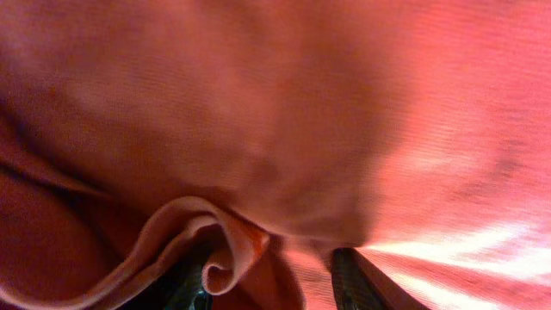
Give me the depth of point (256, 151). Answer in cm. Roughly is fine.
The depth is 8 centimeters.
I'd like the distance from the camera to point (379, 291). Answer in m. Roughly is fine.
Its depth is about 0.06 meters.
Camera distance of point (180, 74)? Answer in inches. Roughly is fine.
It's 3 inches away.
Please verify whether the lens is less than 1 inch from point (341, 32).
No.
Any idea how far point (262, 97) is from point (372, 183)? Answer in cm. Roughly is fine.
Just about 4 centimeters.
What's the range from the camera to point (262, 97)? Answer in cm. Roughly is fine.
Point (262, 97) sits about 8 centimeters away.
